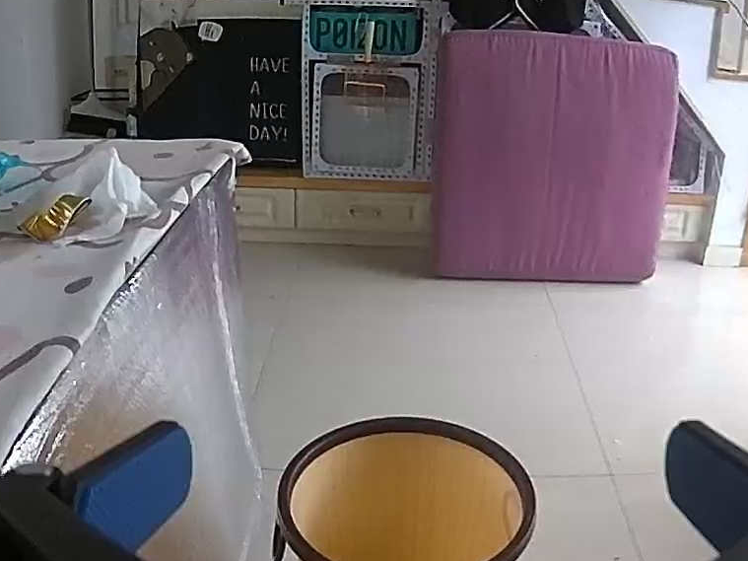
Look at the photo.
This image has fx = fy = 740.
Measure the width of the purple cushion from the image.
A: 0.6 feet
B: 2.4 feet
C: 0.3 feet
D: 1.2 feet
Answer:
B: 2.4 feet
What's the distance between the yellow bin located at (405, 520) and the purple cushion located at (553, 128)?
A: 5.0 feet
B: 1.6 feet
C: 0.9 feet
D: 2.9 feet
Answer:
A: 5.0 feet
